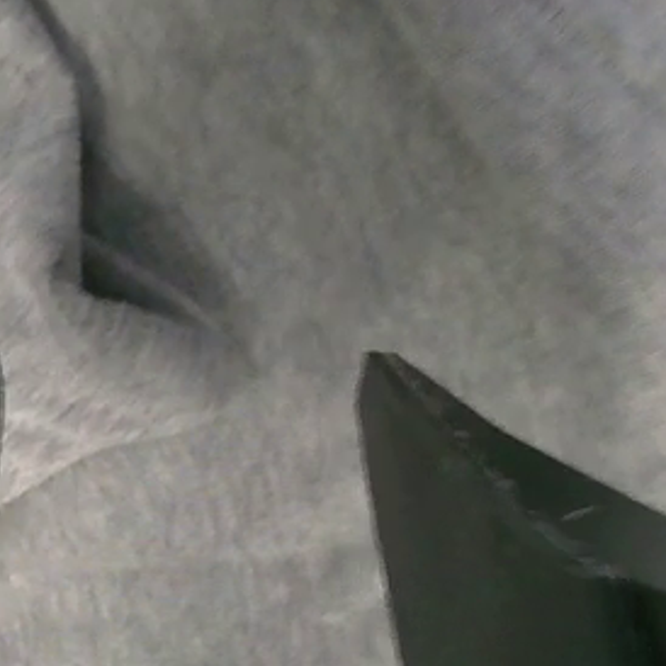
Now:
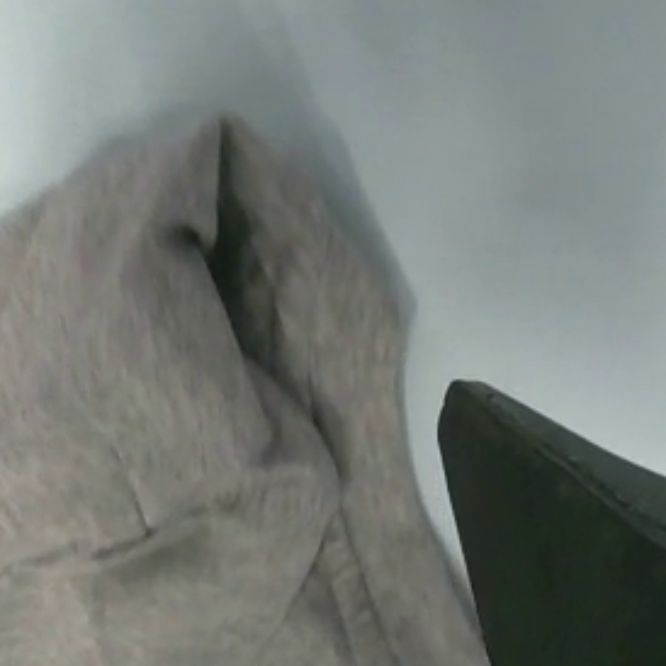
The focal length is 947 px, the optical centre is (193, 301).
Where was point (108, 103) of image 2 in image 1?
out of view
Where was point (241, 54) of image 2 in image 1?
out of view
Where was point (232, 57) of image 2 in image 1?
out of view
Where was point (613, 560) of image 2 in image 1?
on the gripper
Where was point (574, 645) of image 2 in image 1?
on the gripper
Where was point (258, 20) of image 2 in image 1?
out of view
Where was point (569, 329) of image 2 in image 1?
out of view
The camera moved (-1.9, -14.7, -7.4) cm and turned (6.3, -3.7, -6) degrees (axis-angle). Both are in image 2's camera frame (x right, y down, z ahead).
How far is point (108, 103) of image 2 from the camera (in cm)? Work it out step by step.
In image 1: out of view, so can't triangulate
Depth by eye ≈ 22.2 cm
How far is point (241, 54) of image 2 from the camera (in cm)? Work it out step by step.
In image 1: out of view, so can't triangulate
Depth by eye ≈ 20.7 cm
